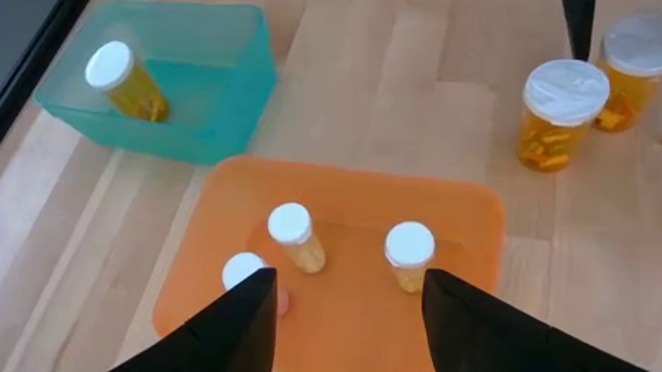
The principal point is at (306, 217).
Query: How far is the bottle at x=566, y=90 from the closed-fingertip point along each camera axis (x right, y down, z forward)? Report x, y, z in mm, measured from the fingertips.
Result: (147, -96, 167)
